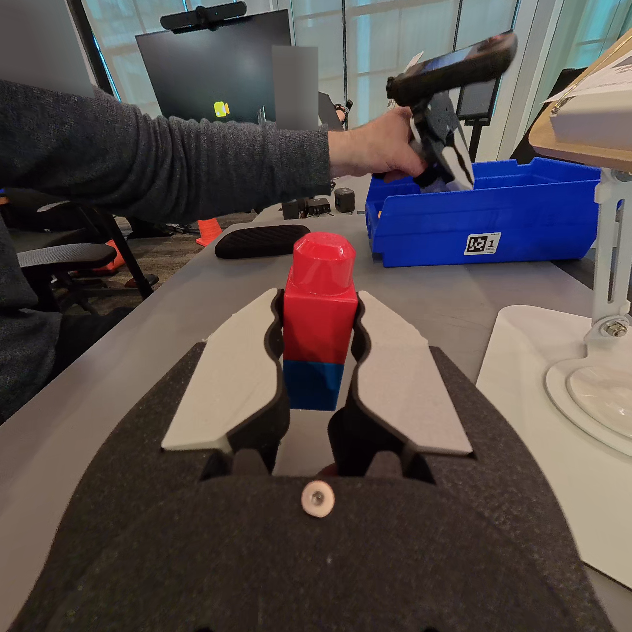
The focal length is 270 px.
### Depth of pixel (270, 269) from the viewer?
Somewhere near 43.7 cm.

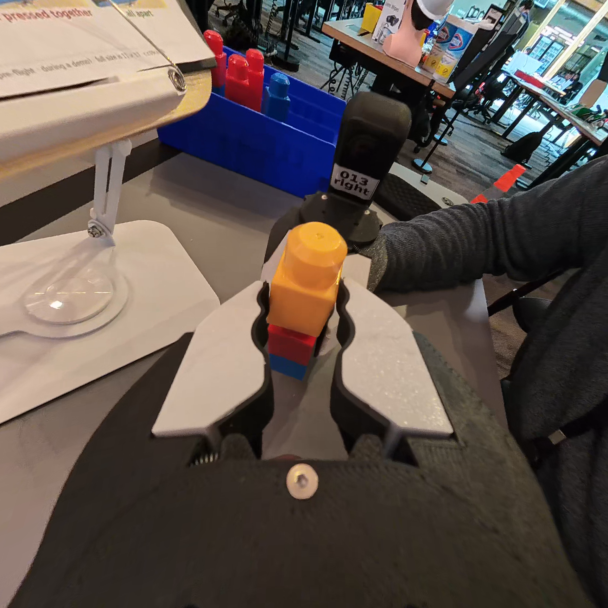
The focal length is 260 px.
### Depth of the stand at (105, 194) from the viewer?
Somewhere near 23.0 cm.

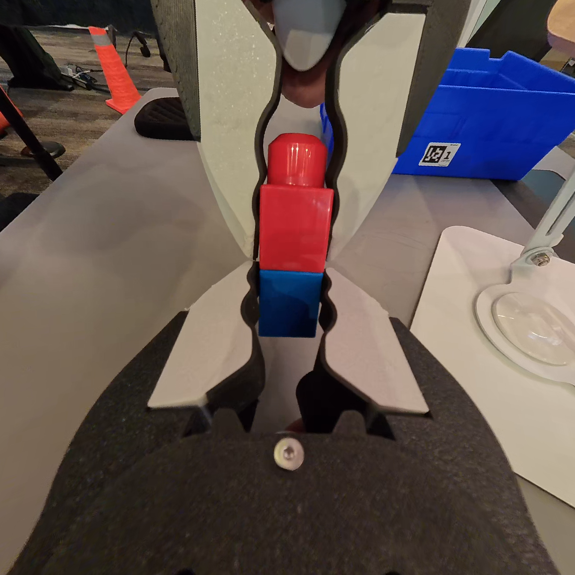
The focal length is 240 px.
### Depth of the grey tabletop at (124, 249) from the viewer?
Somewhere near 23.5 cm.

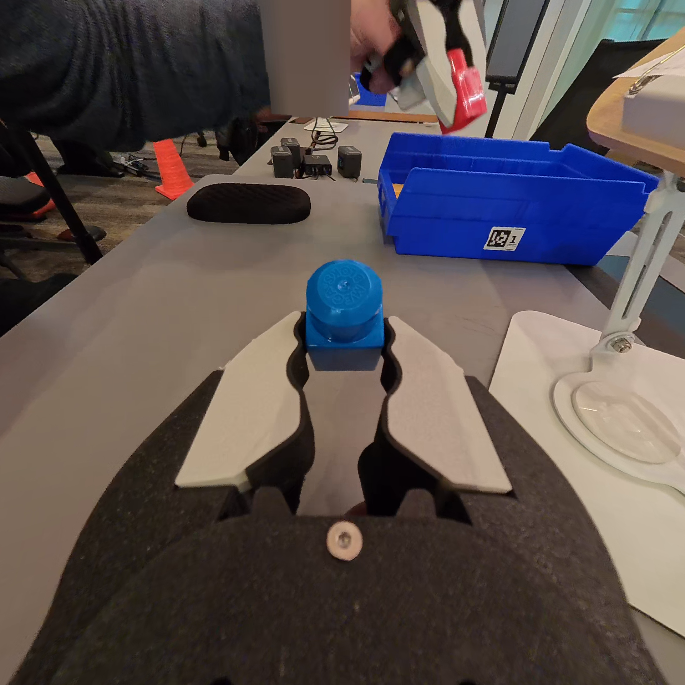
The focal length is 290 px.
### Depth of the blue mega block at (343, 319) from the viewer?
Somewhere near 9.5 cm.

